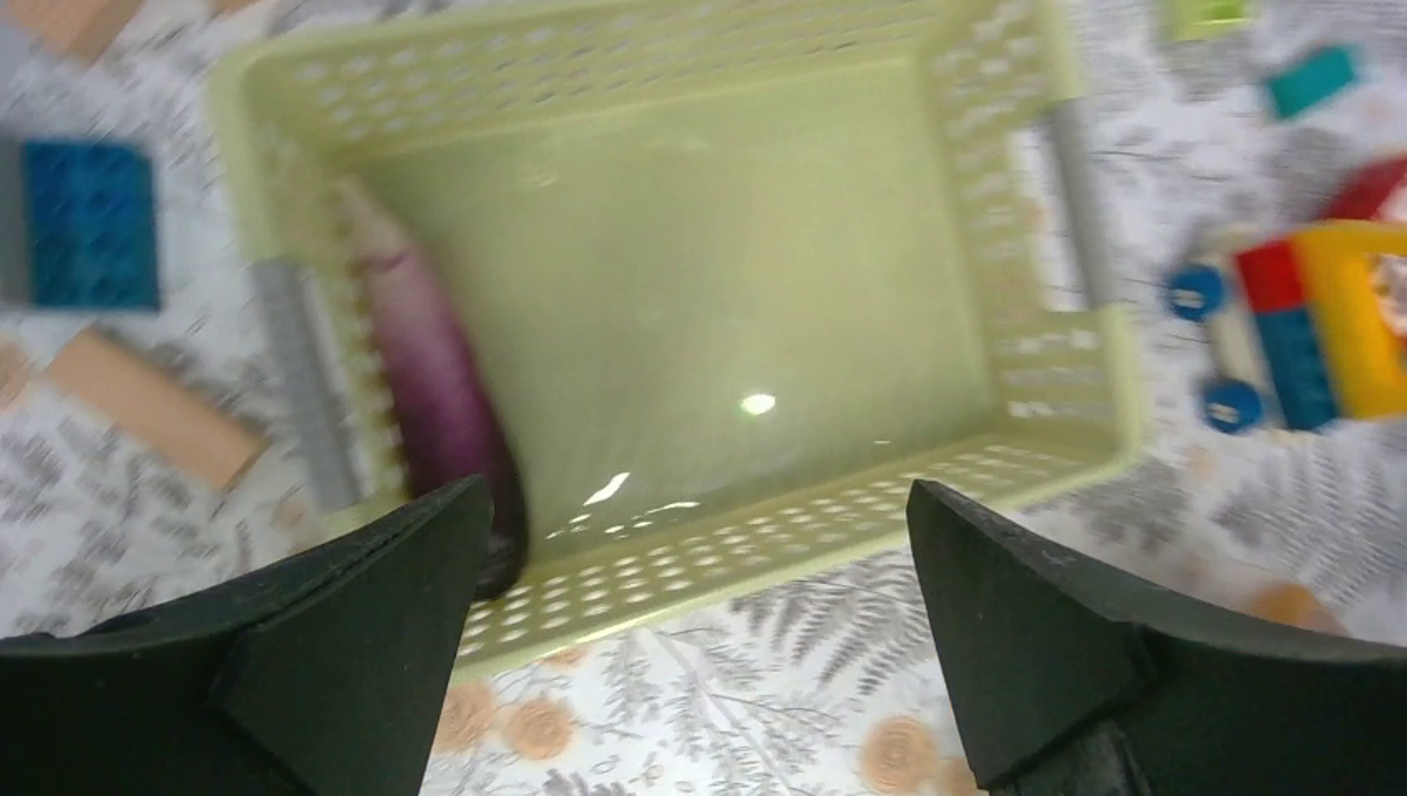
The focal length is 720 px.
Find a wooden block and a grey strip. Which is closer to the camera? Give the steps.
Wooden block: at (95, 372), depth ≈ 26.7 cm
Grey strip: at (276, 272), depth ≈ 21.9 cm
Comparison: 21.9 < 26.7
Closer to the camera: grey strip
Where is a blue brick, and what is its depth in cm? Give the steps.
Position in the image: (90, 203)
Opposite edges: (86, 144), (95, 309)
Span in the image = √((95 - 86)² + (309 - 144)²) = 165 px
True span ≈ 6.2 cm
Depth = focal length × true span / span in the image = 720 × 6.2 / 165 = 27.1 cm
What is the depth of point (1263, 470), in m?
0.391
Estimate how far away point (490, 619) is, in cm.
26.4
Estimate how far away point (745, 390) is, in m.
0.331
